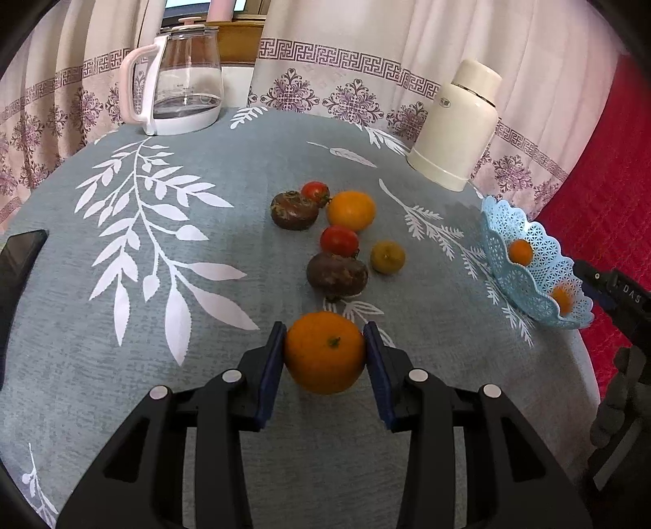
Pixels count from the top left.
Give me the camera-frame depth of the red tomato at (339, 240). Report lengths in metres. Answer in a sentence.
The red tomato at (339, 240) has a depth from the camera of 0.187m.
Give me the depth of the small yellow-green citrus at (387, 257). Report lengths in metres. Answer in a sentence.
The small yellow-green citrus at (387, 257) has a depth from the camera of 0.191m.
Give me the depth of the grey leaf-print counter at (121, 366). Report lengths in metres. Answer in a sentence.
The grey leaf-print counter at (121, 366) has a depth from the camera of 0.099m.
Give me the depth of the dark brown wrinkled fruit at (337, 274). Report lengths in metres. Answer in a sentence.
The dark brown wrinkled fruit at (337, 274) has a depth from the camera of 0.153m.
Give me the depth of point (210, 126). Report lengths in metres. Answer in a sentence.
Point (210, 126) has a depth from the camera of 0.349m.
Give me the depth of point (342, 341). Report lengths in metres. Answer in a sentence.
Point (342, 341) has a depth from the camera of 0.102m.
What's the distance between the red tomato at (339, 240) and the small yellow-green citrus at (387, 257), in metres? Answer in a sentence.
distance from the red tomato at (339, 240) to the small yellow-green citrus at (387, 257) is roughly 0.039m
